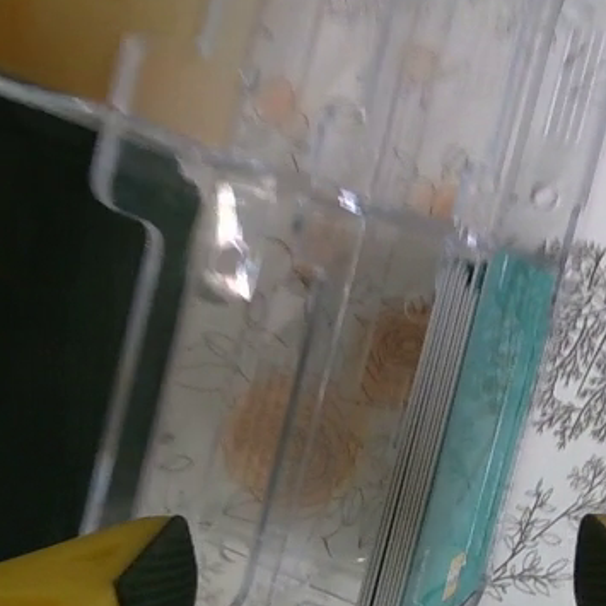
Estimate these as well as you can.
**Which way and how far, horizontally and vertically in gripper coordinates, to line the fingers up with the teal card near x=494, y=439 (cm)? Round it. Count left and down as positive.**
(-3, 3)

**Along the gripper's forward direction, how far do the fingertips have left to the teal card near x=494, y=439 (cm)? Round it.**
7

